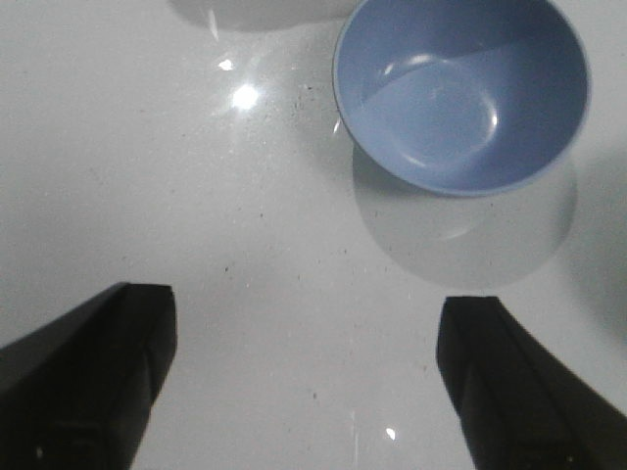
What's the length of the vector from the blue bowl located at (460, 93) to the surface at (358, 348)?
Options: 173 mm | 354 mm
173 mm
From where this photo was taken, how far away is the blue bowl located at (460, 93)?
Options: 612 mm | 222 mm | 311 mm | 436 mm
311 mm
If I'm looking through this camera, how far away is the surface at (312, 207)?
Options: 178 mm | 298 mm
298 mm
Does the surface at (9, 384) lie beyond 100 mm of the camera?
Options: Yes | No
No
